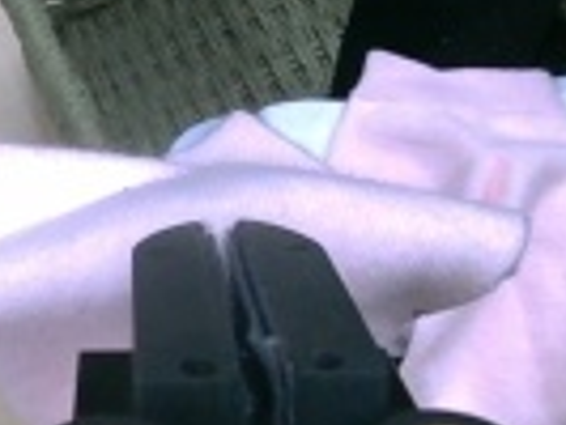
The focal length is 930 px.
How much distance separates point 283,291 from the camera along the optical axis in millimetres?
93

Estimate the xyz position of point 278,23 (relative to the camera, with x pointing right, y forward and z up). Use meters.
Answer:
(-0.003, 0.364, 0.073)

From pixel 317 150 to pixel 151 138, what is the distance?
7.2cm

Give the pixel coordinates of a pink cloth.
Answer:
[248, 197]

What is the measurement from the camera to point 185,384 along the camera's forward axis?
7.7 cm

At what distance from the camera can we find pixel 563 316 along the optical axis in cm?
29.6

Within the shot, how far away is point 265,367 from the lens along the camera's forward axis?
0.281ft

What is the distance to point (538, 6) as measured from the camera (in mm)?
344

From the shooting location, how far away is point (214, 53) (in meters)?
0.358

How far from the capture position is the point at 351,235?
131mm

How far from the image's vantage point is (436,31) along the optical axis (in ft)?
1.138

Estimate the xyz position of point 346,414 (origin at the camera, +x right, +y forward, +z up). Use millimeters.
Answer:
(5, 79, -17)
